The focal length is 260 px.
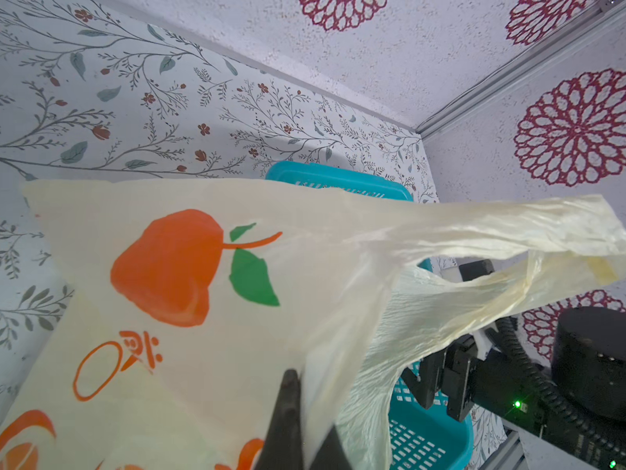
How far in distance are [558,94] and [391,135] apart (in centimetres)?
35.2

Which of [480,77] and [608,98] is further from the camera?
[480,77]

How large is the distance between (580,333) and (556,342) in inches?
0.80

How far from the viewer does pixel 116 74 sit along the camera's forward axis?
307mm

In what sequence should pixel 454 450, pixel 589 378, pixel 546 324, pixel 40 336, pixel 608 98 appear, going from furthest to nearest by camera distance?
pixel 546 324 → pixel 608 98 → pixel 454 450 → pixel 40 336 → pixel 589 378

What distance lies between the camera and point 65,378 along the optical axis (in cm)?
20.5

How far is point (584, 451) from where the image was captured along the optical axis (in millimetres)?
203

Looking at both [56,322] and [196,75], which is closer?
[56,322]

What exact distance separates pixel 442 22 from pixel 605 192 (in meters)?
0.433

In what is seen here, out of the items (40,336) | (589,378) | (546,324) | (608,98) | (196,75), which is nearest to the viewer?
(589,378)

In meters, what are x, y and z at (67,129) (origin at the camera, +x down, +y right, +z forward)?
(-0.101, -0.252, 0.265)

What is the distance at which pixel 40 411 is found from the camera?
0.638 feet

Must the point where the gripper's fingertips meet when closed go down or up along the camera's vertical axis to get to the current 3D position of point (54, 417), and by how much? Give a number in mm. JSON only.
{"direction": "down", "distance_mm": 77}

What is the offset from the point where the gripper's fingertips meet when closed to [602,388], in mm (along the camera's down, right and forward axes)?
(50, 206, 93)

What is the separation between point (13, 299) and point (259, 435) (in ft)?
0.839

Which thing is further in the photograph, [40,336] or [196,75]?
[196,75]

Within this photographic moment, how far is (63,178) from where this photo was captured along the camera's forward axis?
0.253 meters

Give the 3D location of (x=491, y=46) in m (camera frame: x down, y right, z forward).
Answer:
(-0.362, 0.368, 0.542)

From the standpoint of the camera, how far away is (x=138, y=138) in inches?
11.87

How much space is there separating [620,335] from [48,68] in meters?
0.554

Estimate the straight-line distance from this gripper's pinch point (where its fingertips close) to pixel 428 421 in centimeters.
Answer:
34.8

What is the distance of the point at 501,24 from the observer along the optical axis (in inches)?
19.65

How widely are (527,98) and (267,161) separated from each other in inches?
24.91

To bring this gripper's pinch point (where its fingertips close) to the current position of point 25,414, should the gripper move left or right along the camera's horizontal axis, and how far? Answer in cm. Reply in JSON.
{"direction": "left", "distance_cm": 21.4}

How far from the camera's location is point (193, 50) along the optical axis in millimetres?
374

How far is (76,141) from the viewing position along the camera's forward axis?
267 mm

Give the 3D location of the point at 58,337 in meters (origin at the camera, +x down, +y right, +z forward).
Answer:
(0.081, -0.214, 0.218)
